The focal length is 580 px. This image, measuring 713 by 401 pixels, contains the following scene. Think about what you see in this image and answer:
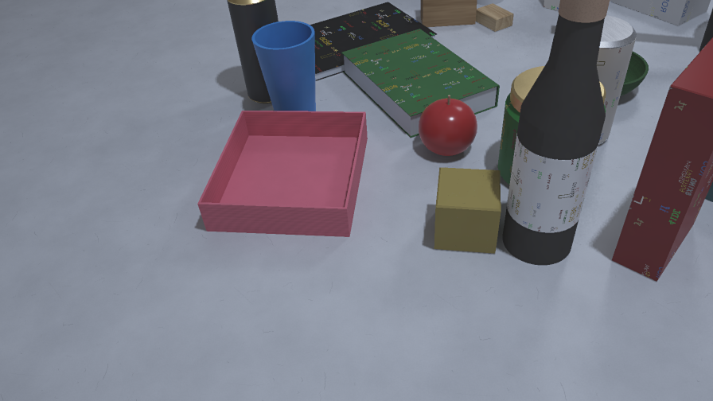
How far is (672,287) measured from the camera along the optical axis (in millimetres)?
475

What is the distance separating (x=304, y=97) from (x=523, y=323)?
35.1 centimetres

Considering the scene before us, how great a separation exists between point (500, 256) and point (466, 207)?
63 millimetres

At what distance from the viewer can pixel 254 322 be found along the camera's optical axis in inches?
18.78

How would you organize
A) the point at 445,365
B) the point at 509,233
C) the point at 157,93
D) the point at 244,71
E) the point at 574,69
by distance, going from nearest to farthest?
the point at 574,69 < the point at 445,365 < the point at 509,233 < the point at 244,71 < the point at 157,93

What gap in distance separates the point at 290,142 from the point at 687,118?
1.304ft

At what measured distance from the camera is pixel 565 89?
0.399 meters

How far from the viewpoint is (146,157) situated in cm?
65.7

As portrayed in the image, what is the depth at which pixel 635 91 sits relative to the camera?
2.270 ft

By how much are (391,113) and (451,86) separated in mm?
76

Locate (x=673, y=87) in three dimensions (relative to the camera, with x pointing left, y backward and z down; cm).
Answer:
(-20.9, -38.4, -7.5)

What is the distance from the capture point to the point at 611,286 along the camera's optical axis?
1.577 ft

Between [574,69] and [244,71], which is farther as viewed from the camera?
[244,71]

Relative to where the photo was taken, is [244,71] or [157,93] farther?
[157,93]

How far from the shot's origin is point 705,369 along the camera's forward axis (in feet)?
1.376

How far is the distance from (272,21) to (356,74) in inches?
5.05

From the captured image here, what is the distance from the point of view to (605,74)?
555 mm

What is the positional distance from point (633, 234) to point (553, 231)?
6.3cm

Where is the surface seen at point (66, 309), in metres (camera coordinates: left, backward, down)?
(0.249, -0.501, 0.093)

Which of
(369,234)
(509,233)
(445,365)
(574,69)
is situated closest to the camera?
(574,69)

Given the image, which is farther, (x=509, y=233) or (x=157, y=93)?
(x=157, y=93)

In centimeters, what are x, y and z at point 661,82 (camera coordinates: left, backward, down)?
(-36.8, -70.2, -14.2)

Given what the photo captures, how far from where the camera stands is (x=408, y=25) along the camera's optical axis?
83.6 cm
